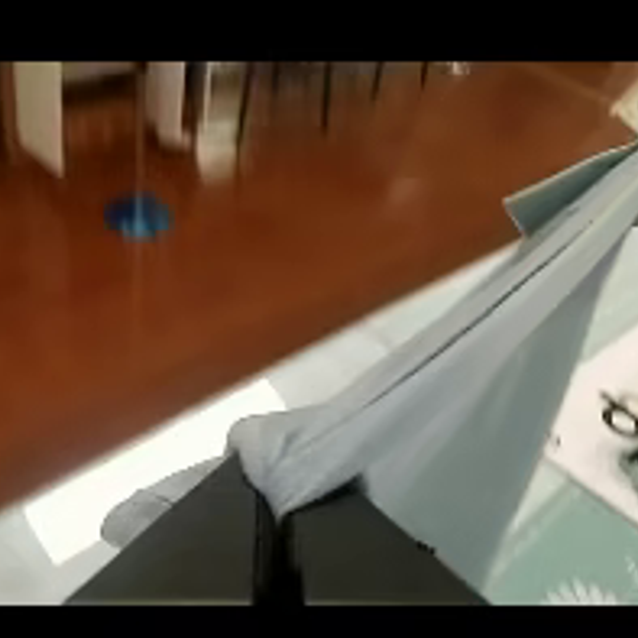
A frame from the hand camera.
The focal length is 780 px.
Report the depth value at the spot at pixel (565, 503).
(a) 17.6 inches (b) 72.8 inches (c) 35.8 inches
(c)
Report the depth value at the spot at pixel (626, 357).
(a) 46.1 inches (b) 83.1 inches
(a)
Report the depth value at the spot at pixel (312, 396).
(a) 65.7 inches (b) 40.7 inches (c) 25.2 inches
(b)
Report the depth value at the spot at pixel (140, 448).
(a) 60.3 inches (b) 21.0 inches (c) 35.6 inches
(c)
